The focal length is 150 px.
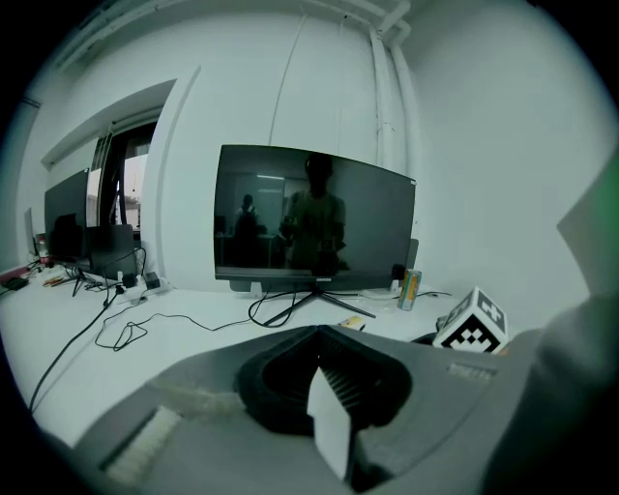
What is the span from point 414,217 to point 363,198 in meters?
0.418

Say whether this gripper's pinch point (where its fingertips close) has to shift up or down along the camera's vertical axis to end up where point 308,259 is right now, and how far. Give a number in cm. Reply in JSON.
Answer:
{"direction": "up", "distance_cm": 2.5}

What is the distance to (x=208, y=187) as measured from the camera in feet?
1.566

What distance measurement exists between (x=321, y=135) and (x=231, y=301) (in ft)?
2.445

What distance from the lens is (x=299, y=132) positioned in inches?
20.55

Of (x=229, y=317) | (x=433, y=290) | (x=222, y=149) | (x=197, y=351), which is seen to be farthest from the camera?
(x=433, y=290)

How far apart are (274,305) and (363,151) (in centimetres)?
75.6

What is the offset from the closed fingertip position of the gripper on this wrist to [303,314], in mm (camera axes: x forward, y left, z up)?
(298, 34, -140)

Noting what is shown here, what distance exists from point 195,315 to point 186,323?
0.039 meters

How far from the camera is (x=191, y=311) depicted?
33.3 centimetres

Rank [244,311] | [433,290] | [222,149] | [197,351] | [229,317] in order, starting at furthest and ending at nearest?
[433,290] > [244,311] > [229,317] > [222,149] > [197,351]

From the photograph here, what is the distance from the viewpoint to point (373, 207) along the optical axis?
40.3cm

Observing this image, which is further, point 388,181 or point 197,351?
point 388,181

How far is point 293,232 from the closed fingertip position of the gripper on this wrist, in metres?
0.287

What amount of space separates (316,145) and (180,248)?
2.371ft

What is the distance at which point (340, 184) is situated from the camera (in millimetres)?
373

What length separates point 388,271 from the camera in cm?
45.8

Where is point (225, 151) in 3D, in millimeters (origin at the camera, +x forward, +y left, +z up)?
(300, 221, 252)

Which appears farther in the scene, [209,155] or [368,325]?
[209,155]

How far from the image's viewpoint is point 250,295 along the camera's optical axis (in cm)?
47.1

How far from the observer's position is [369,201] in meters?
0.398

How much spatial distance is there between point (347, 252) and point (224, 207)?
353 mm

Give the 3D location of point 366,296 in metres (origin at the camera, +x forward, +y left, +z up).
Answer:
(0.540, -0.212, -0.186)

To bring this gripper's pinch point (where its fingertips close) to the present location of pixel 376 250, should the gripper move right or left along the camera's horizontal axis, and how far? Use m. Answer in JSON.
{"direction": "right", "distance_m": 0.193}

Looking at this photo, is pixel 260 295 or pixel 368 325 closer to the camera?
pixel 368 325

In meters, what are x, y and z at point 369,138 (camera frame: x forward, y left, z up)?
(0.589, -0.284, 0.546)

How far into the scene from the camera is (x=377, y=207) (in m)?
0.406
